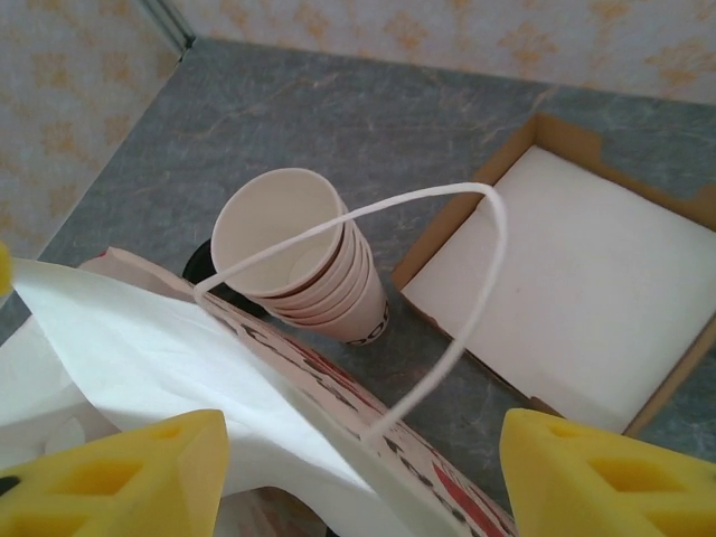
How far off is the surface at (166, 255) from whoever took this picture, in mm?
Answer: 528 millimeters, roughly.
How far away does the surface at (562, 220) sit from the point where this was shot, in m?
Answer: It's 0.385 meters away.
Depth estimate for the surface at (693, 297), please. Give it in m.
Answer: Roughly 0.332 meters.
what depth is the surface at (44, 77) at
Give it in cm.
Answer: 60.2 centimeters.
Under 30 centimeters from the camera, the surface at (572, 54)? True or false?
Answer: false
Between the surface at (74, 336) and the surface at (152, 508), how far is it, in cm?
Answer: Close to 16.0 centimeters.
